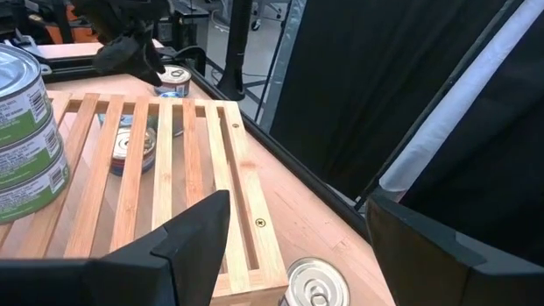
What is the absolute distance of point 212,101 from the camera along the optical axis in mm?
375

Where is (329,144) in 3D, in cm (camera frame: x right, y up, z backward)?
(32.5, 4.9, -158.8)

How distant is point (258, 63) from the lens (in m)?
2.896

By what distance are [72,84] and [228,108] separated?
1.510ft

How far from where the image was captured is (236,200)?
0.899 feet

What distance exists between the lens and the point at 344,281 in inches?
13.68

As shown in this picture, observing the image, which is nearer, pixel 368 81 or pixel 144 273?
pixel 144 273

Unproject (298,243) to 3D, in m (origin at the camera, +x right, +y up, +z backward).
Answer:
(0.041, -0.140, -0.440)

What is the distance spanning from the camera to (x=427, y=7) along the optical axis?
3.406 ft

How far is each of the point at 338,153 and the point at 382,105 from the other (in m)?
0.375

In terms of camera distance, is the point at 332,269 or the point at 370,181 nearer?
the point at 332,269

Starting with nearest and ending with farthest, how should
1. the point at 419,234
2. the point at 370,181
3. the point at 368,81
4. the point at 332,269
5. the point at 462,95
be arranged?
the point at 419,234
the point at 332,269
the point at 462,95
the point at 368,81
the point at 370,181

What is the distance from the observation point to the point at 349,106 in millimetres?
1416

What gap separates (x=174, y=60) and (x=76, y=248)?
64.4 cm

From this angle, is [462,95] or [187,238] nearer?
[187,238]

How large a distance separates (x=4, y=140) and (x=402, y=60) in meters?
1.281

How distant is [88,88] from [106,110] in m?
0.373

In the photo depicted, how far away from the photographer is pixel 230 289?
0.195 meters

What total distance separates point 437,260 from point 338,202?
452mm

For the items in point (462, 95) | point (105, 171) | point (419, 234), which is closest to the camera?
point (419, 234)

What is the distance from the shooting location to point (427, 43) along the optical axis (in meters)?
1.087

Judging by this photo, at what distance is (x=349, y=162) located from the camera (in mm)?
1556

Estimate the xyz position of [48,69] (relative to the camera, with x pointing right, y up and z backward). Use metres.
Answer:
(-0.469, 0.175, -0.594)
